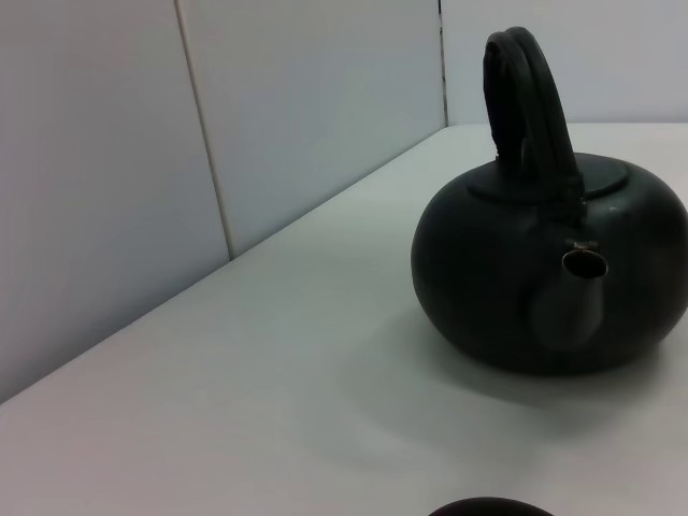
| point (x=634, y=375) observed depth (millimeters) | 306 |
| point (x=634, y=375) to point (x=627, y=45) dist (millimeters) | 481 |
| point (x=627, y=45) or point (x=541, y=232) in front | point (x=541, y=232) |
| est. distance point (x=587, y=501) to point (x=299, y=381) (millimeters) | 151 |
| depth separation point (x=587, y=501) to point (x=299, y=381) (millimeters) | 98 |
